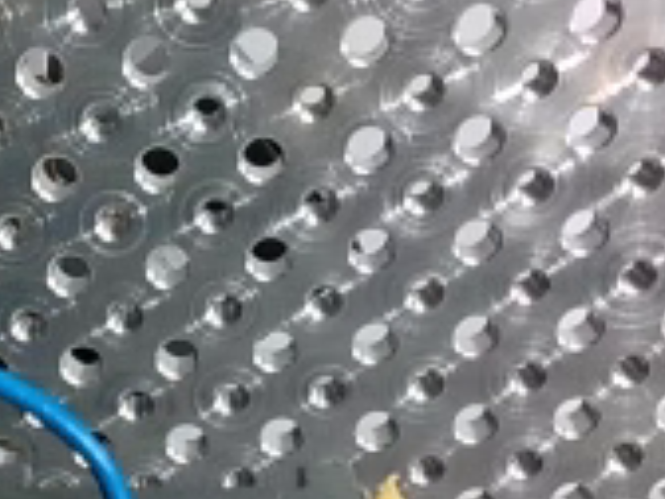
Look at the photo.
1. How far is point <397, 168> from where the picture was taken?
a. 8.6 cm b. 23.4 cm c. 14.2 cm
b
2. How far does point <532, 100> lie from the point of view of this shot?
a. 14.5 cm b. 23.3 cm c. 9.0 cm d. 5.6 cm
b
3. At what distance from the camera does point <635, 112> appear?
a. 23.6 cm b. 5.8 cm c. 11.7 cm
a
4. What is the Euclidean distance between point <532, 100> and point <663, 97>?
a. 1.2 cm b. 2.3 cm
b
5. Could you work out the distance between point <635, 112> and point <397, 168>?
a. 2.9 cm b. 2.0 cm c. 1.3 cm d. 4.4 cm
d
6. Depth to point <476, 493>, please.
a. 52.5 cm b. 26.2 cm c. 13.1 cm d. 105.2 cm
b
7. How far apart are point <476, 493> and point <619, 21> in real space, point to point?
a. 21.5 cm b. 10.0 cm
b
